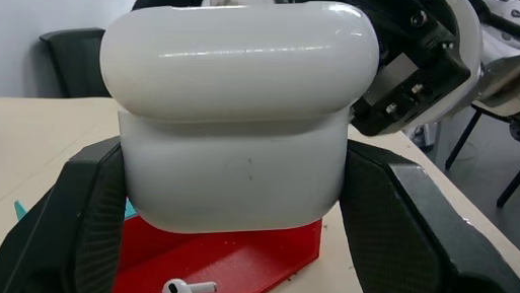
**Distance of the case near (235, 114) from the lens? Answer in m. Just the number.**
0.078

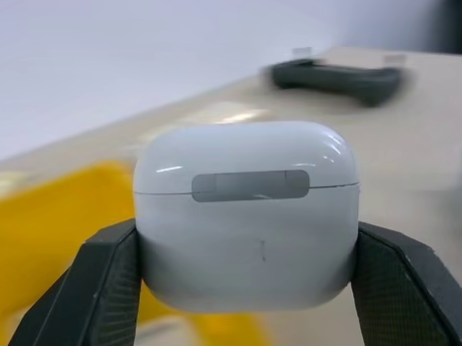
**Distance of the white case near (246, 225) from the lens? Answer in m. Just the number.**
0.086

